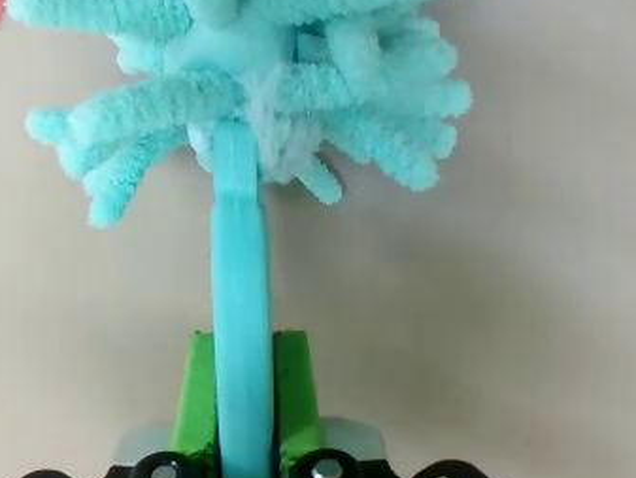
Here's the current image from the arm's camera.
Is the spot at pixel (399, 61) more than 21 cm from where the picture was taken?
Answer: no
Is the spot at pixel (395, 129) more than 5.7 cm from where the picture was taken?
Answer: yes
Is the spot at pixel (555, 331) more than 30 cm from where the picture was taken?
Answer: no
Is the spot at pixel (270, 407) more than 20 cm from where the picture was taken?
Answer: no
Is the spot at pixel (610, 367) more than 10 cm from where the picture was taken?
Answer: yes
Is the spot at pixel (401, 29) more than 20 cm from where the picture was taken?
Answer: no
